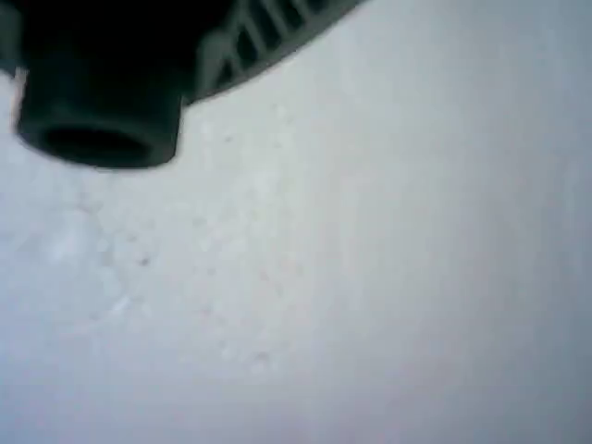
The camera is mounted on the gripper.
| viewer distance to pixel 376,214 (cm) | 25.4 |
| distance camera to pixel 532,358 (cm) | 27.1 |
| pixel 431,245 depth estimate (cm) | 25.5 |
| pixel 270,248 to pixel 499,398 straight line (cm) | 18.1 |
